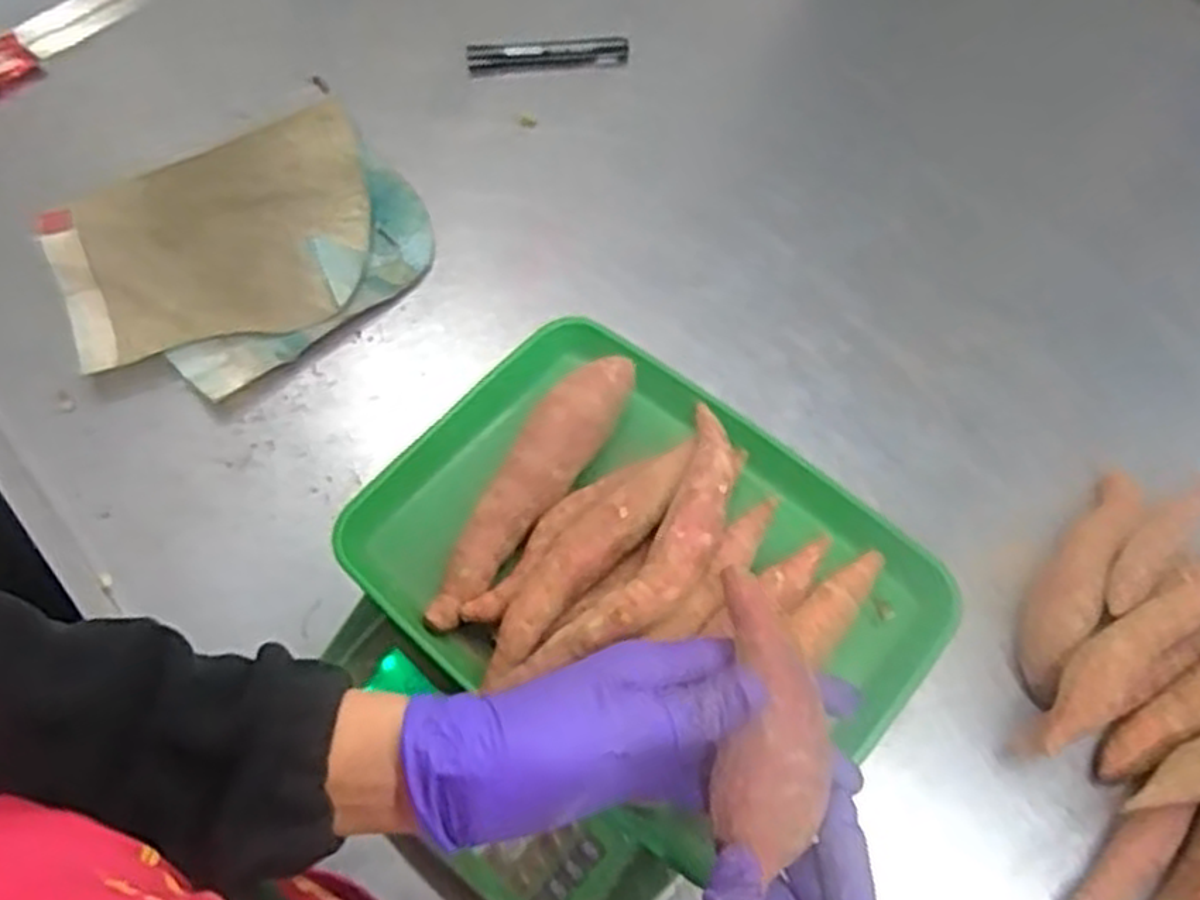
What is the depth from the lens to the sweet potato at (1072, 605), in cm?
63.1
